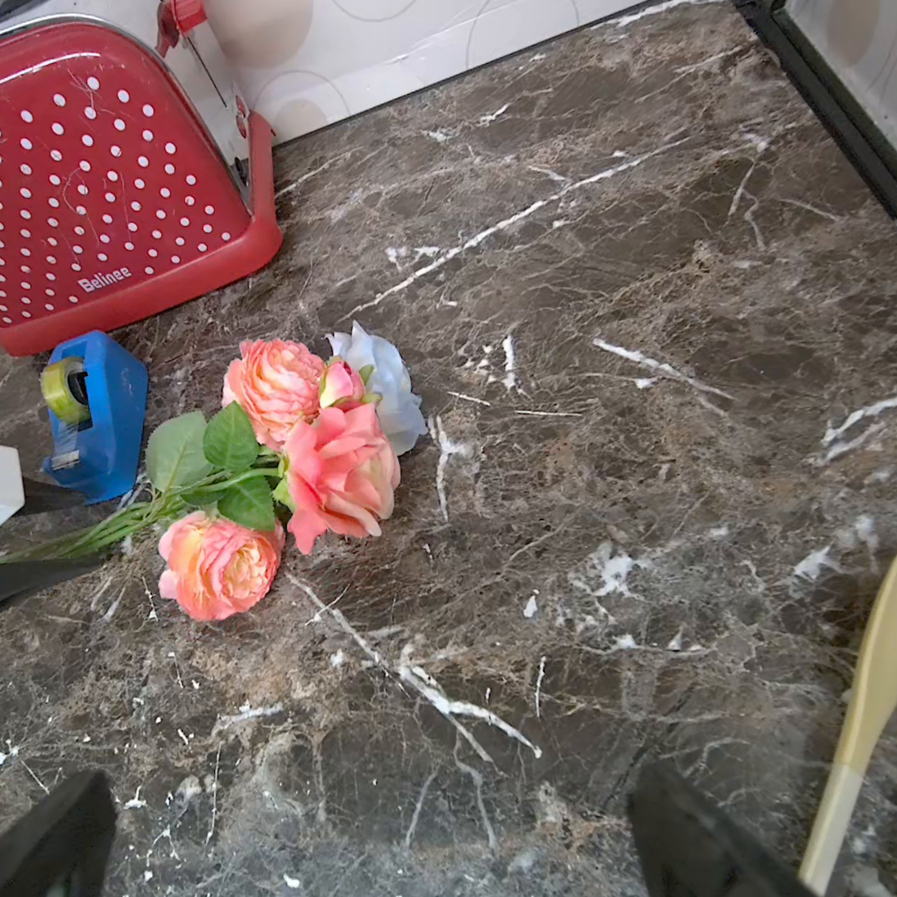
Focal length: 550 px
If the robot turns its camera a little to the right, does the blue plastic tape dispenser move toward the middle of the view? no
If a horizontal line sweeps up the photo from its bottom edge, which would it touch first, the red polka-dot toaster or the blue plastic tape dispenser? the blue plastic tape dispenser
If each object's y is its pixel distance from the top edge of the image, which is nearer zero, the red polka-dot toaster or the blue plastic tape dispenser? the red polka-dot toaster
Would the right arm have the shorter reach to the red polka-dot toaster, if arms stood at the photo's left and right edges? no
